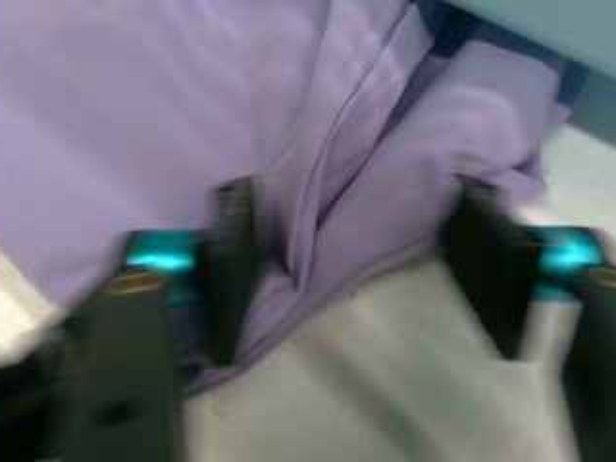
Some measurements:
camera depth of point <539, 18> (cm)	11.5
point <447, 274> depth from viewpoint (cm)	10.1
estimated 3D distance, point <539, 18> to point <176, 37> (cm)	10.9
point <176, 37> depth estimate (cm)	13.5
measured depth of point <514, 258> (cm)	7.7
point <576, 151> depth (cm)	12.0
distance camera to point <360, 289> (cm)	10.2
